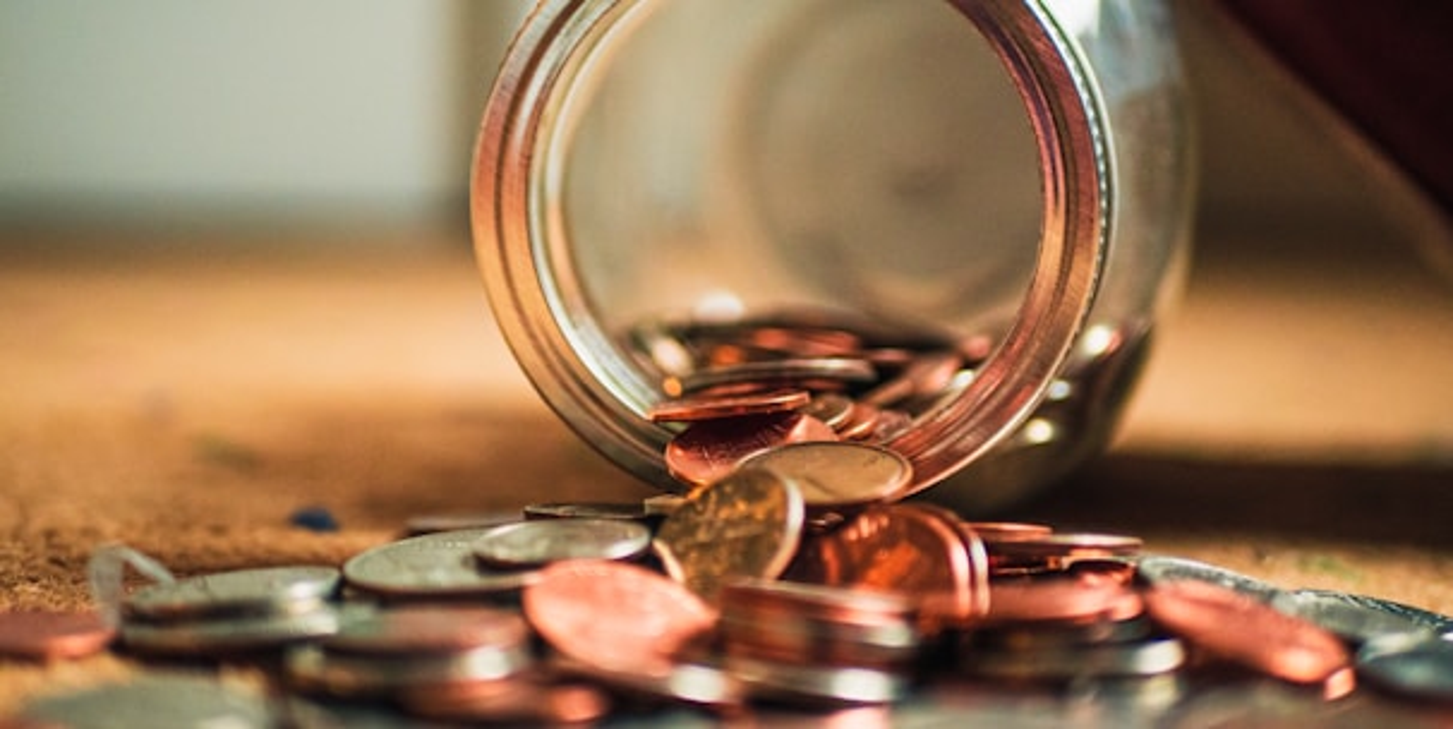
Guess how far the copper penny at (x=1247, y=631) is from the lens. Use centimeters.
about 22.1 centimeters

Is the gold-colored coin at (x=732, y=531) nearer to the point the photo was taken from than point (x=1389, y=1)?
yes

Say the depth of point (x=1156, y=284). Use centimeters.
about 28.2 centimeters

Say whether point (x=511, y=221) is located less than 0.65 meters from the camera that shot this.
yes

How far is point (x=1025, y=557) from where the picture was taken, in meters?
about 0.238 meters

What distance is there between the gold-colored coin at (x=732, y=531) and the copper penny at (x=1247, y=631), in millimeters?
about 50 millimeters

